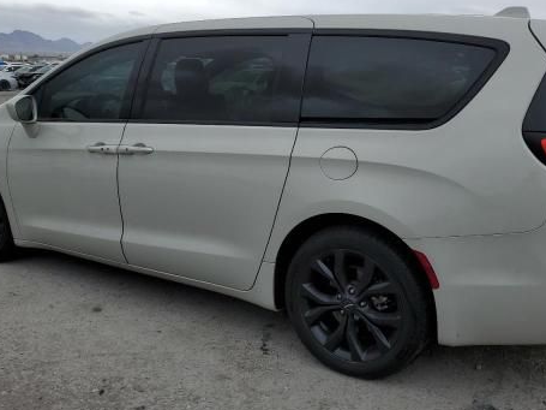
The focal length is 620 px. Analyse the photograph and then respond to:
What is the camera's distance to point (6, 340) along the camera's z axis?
137 inches

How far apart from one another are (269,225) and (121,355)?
1.06 metres

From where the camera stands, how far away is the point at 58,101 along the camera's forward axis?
4.24 metres

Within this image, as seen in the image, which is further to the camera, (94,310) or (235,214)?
(94,310)

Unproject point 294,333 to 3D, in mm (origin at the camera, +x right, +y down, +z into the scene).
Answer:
(127, 750, 3620)

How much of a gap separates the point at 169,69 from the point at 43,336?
1693mm

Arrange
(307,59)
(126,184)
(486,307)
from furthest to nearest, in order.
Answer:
(126,184) > (307,59) > (486,307)

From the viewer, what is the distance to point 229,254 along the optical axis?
3.38 m

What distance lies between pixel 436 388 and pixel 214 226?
1.42m

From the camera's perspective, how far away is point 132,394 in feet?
9.65

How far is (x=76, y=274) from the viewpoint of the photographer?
14.9ft

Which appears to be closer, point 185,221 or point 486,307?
point 486,307

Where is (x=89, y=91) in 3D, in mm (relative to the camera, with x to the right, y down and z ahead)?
(-1192, -734, 4070)

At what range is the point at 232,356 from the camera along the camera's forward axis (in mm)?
3339

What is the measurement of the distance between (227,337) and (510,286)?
5.42 ft

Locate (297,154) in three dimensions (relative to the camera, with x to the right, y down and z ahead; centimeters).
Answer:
(12, -25, 306)

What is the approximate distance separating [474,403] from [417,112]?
4.52 ft

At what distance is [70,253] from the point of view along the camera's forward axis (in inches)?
168

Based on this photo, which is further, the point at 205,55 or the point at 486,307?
the point at 205,55

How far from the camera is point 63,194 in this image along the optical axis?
4.12m

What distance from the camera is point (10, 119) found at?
177 inches

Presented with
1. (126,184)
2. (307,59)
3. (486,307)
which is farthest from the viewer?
(126,184)

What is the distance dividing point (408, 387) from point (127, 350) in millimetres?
1508
